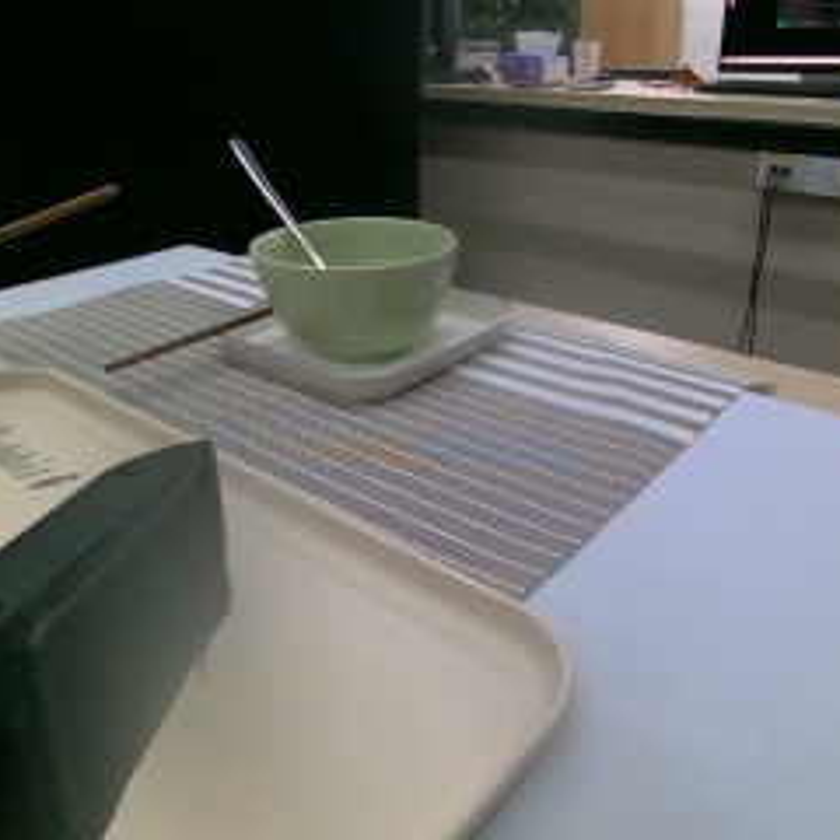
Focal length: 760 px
Judging by the image, how wide do you think the green bowl at 358,306 is (millimeters)? Answer in a sentence.
A gripper closing on the green bowl at 358,306 needs an opening of about 101 mm.
How far into the scene is the green bowl at 358,306, counting from the camera (millimeters)? Answer in a sentence.
The image puts the green bowl at 358,306 at a depth of 414 mm.
